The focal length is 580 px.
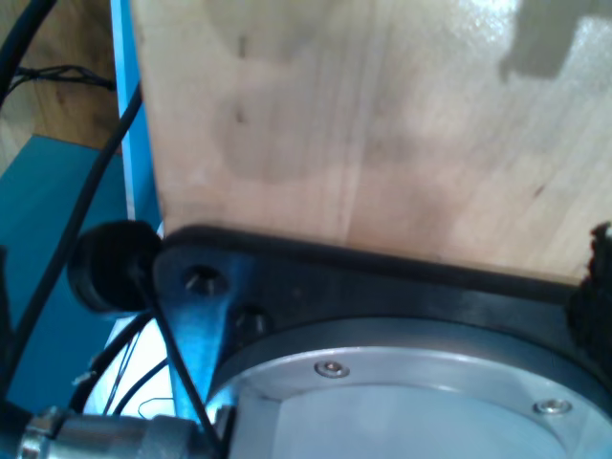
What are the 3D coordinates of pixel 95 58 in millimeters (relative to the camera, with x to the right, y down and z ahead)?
(-418, -350, 1178)

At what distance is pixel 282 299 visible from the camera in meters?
0.15

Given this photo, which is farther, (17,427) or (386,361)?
(17,427)

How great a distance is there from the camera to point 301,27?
0.331 ft

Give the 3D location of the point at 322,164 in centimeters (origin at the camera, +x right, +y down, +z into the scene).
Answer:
(0.4, -1.4, 12.1)

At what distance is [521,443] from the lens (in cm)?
13.7

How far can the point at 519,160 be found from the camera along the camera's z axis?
0.11 metres

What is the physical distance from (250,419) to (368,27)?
0.10 m

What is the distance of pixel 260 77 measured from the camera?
0.11 meters

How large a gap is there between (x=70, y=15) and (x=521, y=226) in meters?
1.18

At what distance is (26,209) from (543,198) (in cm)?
142.9

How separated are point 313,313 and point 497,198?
54 millimetres

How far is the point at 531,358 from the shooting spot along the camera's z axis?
0.434 ft

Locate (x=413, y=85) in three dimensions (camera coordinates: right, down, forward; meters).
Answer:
(0.020, -0.027, 0.105)

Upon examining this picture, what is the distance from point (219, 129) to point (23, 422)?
0.11 meters

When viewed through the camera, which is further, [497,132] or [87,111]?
[87,111]

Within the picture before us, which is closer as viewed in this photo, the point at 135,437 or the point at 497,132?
the point at 497,132

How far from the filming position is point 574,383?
0.14 m

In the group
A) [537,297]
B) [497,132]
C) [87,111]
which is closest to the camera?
[497,132]

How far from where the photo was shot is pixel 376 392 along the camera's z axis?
0.14 meters

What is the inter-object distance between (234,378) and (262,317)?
1.7 centimetres

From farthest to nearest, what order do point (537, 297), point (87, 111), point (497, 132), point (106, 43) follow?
1. point (87, 111)
2. point (106, 43)
3. point (537, 297)
4. point (497, 132)

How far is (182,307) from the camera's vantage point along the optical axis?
156 mm
